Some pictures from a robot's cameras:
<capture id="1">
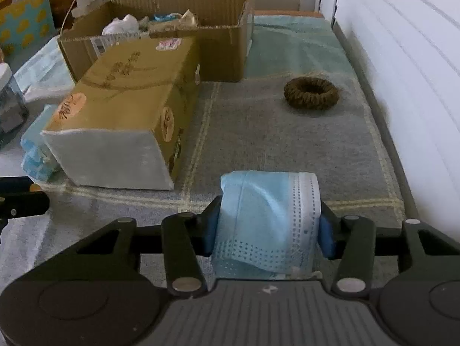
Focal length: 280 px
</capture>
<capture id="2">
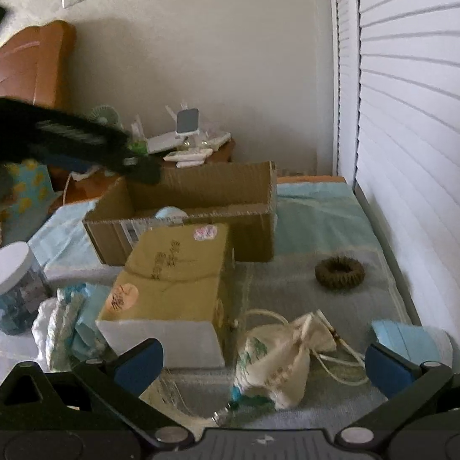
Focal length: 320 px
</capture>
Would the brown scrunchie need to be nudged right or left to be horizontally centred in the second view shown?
Left

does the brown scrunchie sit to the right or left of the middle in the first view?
Right

